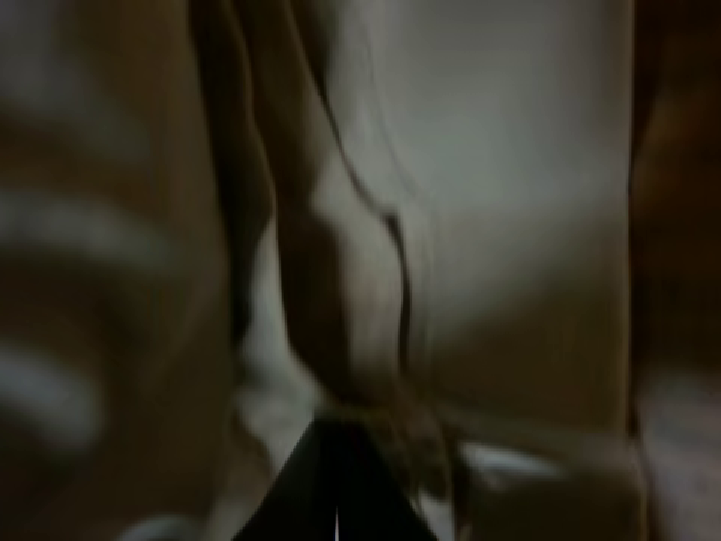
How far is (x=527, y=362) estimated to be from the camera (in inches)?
3.34

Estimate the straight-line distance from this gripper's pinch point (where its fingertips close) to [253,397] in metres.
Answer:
0.027

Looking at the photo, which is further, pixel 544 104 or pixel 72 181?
pixel 72 181

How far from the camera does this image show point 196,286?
108 millimetres

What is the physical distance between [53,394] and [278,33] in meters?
0.110

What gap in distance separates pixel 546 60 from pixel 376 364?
60 millimetres

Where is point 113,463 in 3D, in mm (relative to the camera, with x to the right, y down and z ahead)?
(-67, 53, 129)

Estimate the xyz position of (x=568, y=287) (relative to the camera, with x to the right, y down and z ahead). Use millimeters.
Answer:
(33, 3, 78)

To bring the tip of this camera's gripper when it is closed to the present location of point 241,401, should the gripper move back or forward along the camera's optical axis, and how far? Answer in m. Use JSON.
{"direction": "forward", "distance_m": 0.020}

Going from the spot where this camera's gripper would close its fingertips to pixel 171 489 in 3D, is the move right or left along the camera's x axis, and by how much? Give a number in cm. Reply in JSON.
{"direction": "left", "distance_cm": 4.6}

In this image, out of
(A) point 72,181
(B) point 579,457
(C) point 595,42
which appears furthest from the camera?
(A) point 72,181

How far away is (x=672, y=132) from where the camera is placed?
0.065m

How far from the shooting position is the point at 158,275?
0.364 feet

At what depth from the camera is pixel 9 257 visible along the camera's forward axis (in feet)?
0.404

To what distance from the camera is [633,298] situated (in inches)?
2.96

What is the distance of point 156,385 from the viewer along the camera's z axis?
120 millimetres

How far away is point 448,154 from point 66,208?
93 millimetres

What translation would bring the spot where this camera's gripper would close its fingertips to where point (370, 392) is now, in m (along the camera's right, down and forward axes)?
(0.007, -0.009, 0.005)

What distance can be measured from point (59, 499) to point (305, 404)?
0.085 m

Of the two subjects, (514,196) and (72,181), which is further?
(72,181)

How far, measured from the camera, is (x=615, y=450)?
0.084 meters

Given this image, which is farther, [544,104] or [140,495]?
[140,495]

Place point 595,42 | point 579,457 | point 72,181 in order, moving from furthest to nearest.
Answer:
point 72,181 > point 579,457 > point 595,42

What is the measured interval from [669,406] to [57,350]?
5.37 inches

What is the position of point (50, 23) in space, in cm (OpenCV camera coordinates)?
(-6.7, -5.3, 10.1)

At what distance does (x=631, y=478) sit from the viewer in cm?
8.4
